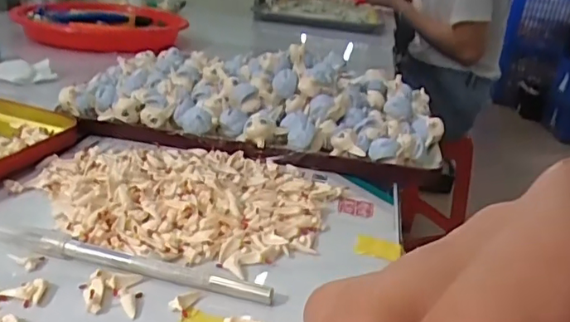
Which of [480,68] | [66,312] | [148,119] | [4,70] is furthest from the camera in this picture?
[480,68]

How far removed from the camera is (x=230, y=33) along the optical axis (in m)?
1.084

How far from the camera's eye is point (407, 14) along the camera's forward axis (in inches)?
59.21

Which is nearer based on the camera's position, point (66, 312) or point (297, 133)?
point (66, 312)

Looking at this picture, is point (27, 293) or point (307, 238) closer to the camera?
point (27, 293)

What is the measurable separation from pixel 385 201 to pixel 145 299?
18.0 centimetres

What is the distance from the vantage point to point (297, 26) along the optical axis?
3.404 feet

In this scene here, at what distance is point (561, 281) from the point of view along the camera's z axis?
0.078 metres

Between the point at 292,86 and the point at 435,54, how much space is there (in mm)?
1004

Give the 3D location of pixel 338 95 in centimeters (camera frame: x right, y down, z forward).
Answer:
(4.3, -5.2, 43.4)

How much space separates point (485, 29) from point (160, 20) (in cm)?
82.9

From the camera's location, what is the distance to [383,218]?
1.122 ft

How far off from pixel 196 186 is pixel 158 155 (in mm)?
60

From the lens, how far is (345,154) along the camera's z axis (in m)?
0.393

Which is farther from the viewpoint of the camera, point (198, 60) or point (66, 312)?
point (198, 60)

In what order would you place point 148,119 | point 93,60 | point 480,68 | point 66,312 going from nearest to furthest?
point 66,312, point 148,119, point 93,60, point 480,68

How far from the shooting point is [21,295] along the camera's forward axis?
0.767ft

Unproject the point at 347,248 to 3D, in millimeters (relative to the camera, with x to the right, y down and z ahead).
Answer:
(35, 48, 300)

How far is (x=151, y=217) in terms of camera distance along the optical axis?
297 millimetres

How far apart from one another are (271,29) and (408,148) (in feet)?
2.331

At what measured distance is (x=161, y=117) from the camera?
15.83 inches

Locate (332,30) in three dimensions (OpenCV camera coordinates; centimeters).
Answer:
(8.7, -23.7, 98.3)

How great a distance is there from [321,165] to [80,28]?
0.414 m
